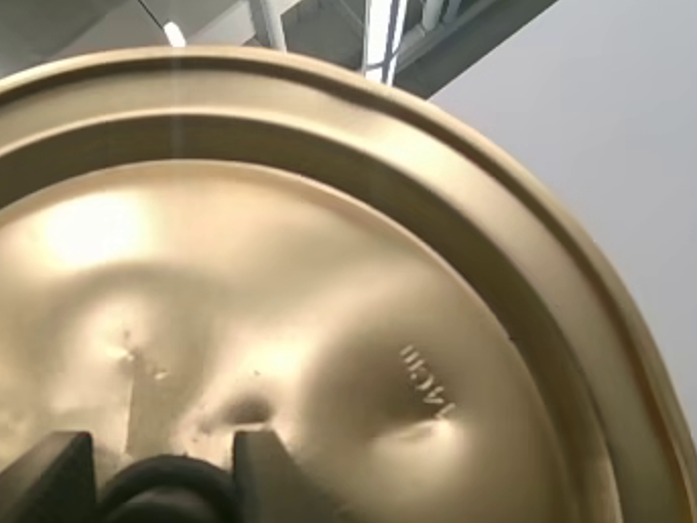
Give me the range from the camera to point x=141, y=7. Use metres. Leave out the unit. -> 1.424
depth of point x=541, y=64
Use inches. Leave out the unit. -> 14.0
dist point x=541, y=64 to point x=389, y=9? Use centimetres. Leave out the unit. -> 137.3
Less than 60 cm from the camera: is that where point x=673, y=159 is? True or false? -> True
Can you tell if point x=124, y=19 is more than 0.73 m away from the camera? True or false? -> True
